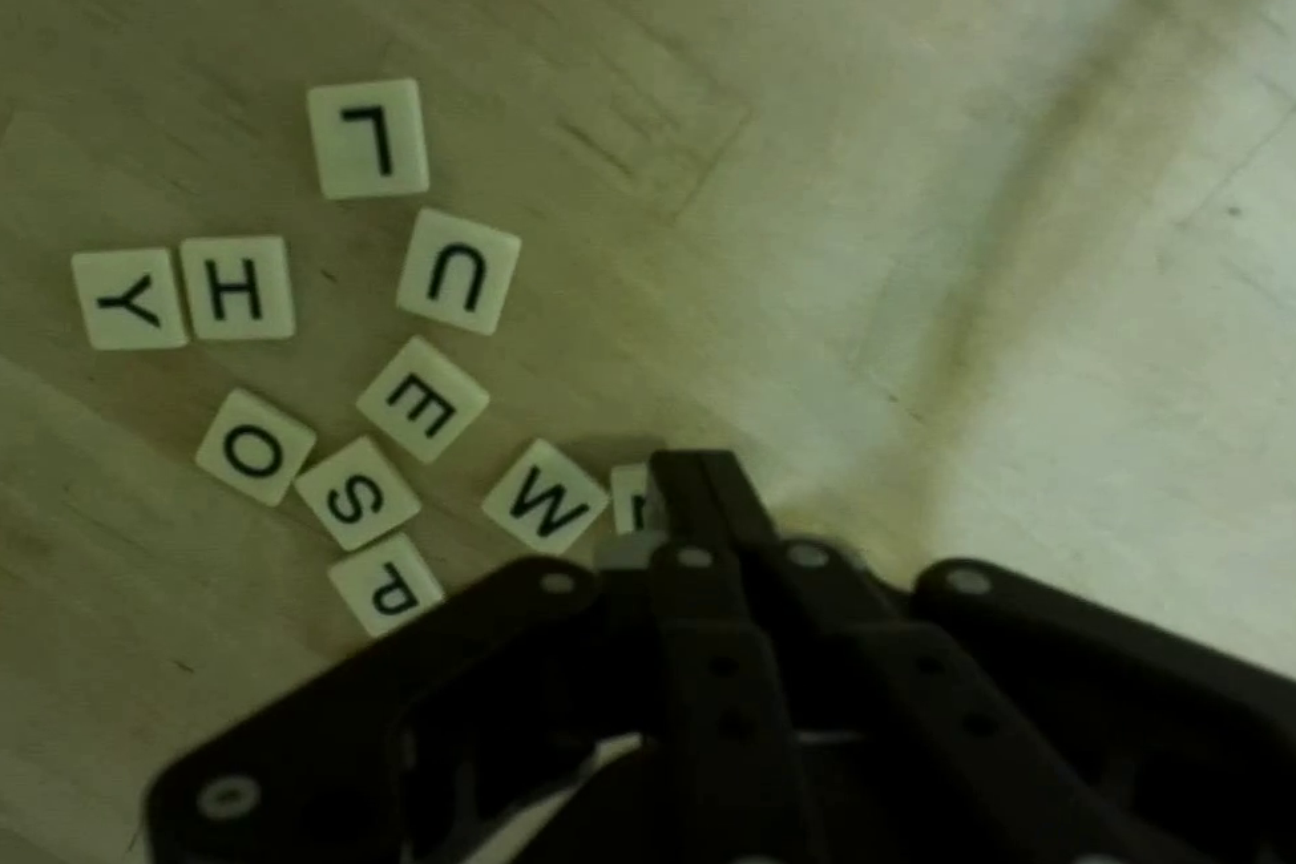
1. I'm about to grab one of the letter blocks. How wide is it?
0.7 inches
2. Camera distance of the letter blocks?
7.2 inches
